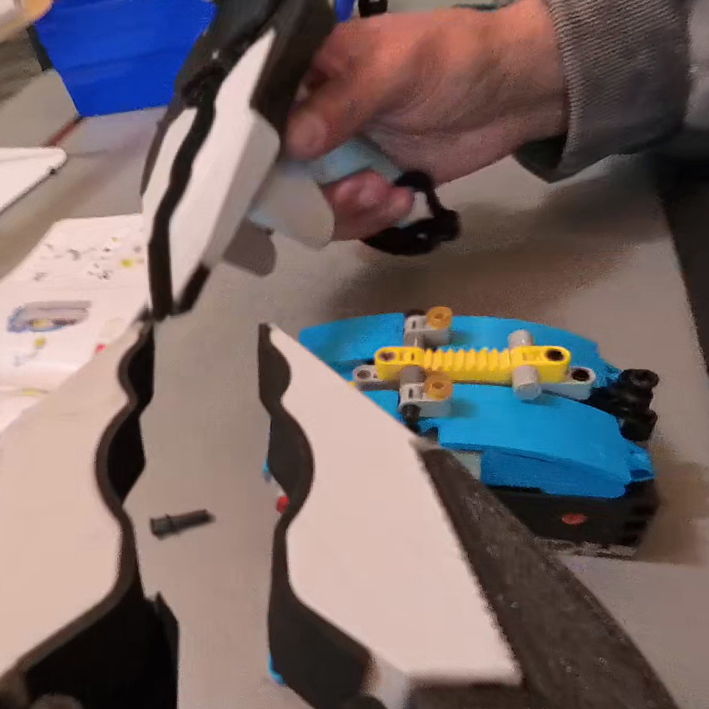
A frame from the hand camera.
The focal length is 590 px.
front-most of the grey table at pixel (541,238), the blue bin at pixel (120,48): The grey table
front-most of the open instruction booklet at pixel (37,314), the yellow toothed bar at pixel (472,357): The yellow toothed bar
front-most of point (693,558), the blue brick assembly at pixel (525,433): The blue brick assembly at pixel (525,433)
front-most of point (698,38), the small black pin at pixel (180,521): The small black pin at pixel (180,521)
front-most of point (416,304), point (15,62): Point (416,304)
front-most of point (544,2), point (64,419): Point (64,419)
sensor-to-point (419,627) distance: 70 millimetres
